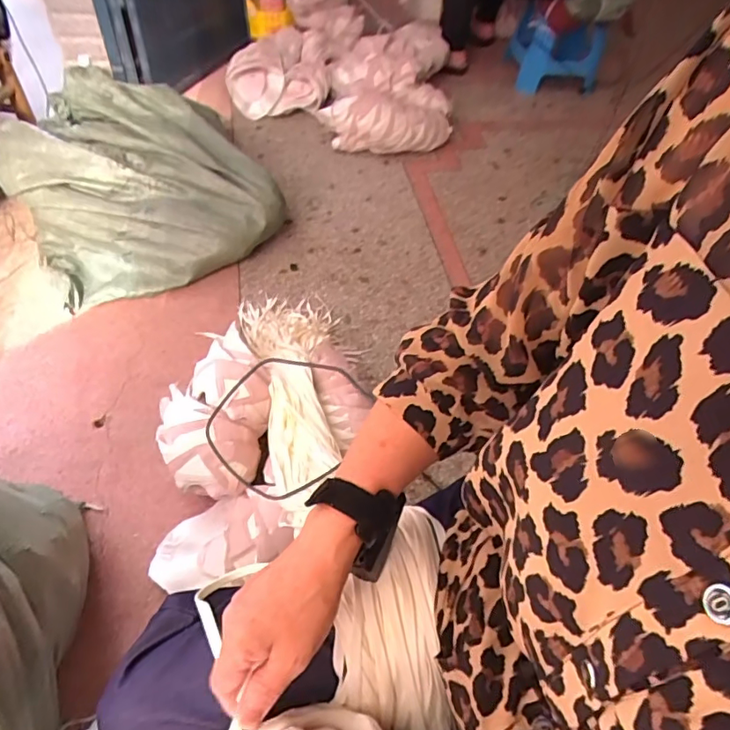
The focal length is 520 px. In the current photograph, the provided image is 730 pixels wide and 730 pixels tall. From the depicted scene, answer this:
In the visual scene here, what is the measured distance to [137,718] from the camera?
34.8 centimetres

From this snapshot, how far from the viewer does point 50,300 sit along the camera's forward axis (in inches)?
47.23

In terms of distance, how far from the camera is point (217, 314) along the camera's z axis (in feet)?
4.05

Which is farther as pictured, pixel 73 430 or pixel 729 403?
pixel 73 430

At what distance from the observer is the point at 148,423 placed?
1.03m

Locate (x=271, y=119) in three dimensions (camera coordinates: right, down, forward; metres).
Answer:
(-0.338, -0.884, 1.894)

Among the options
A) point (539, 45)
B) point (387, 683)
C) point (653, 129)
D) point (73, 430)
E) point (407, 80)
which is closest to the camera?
point (653, 129)

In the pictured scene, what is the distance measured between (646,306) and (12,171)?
1.43 metres

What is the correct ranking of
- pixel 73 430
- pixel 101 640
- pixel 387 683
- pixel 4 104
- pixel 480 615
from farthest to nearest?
1. pixel 4 104
2. pixel 73 430
3. pixel 101 640
4. pixel 387 683
5. pixel 480 615

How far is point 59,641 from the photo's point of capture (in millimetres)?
618

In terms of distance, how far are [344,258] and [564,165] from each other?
958 mm

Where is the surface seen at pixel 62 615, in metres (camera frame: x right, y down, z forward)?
(-0.378, 0.313, 0.633)

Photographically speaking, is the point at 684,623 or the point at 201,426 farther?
the point at 201,426

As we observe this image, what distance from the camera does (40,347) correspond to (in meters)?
1.11

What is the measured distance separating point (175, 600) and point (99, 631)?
1.649 feet

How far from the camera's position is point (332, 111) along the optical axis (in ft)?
6.15

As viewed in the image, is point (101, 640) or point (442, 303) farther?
point (442, 303)

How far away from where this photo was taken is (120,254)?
1241 mm

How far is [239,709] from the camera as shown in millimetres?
318

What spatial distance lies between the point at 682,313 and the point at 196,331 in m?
1.12

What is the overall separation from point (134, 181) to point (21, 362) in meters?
0.50

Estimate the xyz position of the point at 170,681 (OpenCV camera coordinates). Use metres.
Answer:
(-0.139, 0.226, 0.362)

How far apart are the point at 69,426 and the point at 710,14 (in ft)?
8.70
